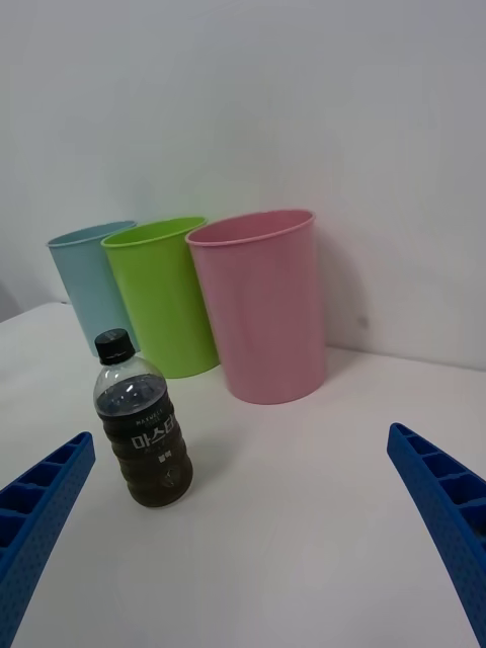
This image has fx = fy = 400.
**Question:** If the camera panned left, would the lime green bin at (156,275)'s distance from the centre of the view grow?
a: yes
b: no
**Answer:** b

**Question:** Could the gripper sweep through the whole left half of the photo and hit the lime green bin at (156,275)?
a: yes
b: no
**Answer:** a

